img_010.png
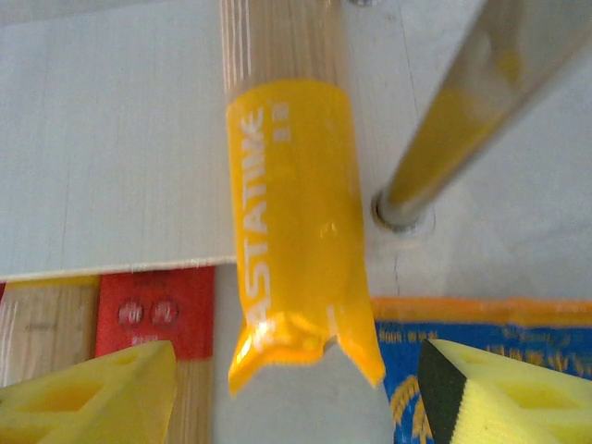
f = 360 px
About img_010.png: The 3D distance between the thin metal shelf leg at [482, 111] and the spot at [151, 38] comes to 24.9 centimetres.
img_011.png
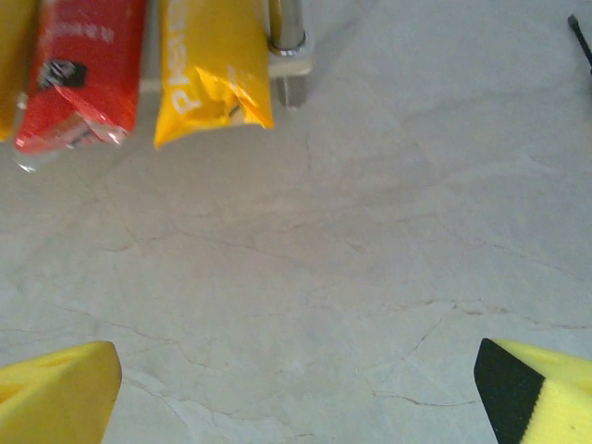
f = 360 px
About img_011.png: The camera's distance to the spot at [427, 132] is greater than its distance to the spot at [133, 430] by 6.1 centimetres.
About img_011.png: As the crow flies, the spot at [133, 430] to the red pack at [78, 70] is 23.9 centimetres.
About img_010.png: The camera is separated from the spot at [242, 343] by 17.4 centimetres.
